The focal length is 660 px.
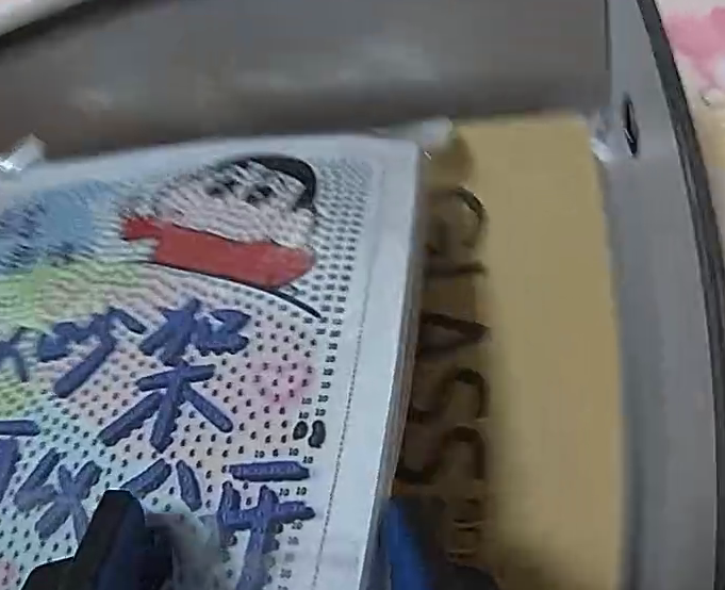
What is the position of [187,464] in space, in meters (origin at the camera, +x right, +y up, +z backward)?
(-0.042, -0.041, -0.150)

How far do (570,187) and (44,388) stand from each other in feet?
0.568

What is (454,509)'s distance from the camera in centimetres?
16.8

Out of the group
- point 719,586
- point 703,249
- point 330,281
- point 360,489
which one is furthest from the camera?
point 330,281

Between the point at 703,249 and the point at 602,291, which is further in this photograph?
the point at 602,291

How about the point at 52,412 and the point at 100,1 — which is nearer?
the point at 52,412

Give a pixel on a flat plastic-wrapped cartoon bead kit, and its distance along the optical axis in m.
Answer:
(185, 378), 0.166 m

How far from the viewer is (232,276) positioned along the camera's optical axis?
185 millimetres

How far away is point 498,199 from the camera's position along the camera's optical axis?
0.679 feet

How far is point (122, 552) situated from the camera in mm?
102

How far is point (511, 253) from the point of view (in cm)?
19.6

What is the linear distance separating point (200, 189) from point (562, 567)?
0.158m

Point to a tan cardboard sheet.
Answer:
(537, 304)

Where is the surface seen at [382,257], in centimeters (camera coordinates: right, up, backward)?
(0.6, 1.0, -17.9)

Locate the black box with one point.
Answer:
(269, 35)

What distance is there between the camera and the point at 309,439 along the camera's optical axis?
0.494 feet

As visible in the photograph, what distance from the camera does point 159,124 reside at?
0.864ft

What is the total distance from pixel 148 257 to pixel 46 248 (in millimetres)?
44

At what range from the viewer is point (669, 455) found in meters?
0.136

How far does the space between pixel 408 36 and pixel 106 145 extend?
14.8 centimetres
